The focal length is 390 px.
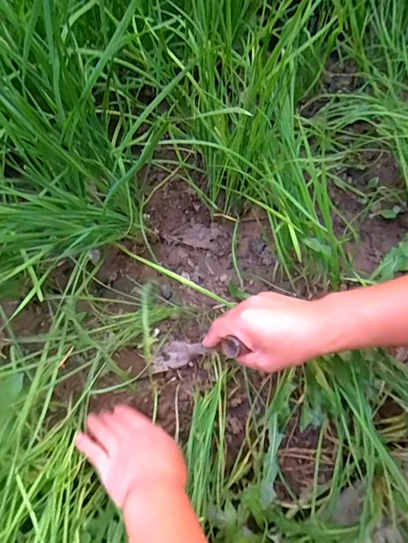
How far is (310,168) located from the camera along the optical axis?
46.0cm

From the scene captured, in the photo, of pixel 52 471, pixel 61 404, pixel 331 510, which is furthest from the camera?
pixel 61 404

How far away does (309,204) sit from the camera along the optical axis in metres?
0.49

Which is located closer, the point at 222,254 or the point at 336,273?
the point at 336,273

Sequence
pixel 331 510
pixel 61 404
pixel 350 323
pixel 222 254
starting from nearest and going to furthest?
pixel 350 323 → pixel 331 510 → pixel 61 404 → pixel 222 254

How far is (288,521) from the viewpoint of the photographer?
0.44m

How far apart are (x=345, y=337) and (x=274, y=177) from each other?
0.23 m

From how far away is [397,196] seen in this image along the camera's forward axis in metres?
0.53

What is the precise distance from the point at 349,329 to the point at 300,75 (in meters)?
0.42

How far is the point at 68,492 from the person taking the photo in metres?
0.40

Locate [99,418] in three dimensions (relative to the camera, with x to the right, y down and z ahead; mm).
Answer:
(-132, 187, 487)

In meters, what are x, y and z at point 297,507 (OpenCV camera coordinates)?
(0.113, 0.286, 0.466)

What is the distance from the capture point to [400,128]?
19.83 inches

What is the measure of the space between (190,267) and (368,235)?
27.3 cm

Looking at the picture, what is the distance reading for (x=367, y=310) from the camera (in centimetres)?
34.9

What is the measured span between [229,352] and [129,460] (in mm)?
158

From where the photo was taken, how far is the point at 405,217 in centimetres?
57.8

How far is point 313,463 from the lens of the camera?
0.50m

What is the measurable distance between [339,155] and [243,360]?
0.41 meters

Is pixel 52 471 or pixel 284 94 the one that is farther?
pixel 284 94

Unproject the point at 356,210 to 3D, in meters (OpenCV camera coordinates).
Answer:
(0.241, -0.097, 0.607)

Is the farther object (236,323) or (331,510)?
(331,510)

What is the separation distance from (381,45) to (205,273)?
1.366 feet
